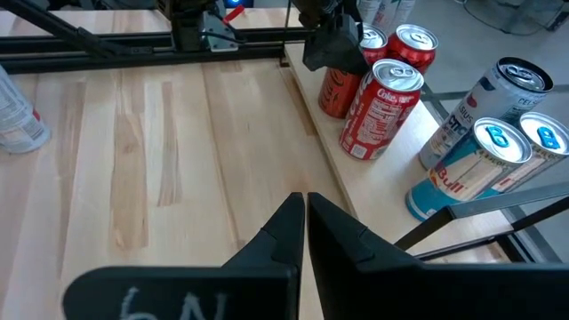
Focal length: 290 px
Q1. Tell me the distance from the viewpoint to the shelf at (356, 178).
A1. 37.8 cm

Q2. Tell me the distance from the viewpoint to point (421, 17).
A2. 255.5 cm

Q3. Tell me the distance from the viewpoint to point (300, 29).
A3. 61.0 cm

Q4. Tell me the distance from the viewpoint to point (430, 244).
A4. 33.5 cm

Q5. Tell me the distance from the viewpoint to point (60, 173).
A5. 37.3 cm

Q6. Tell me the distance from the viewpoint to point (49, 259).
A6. 31.3 cm

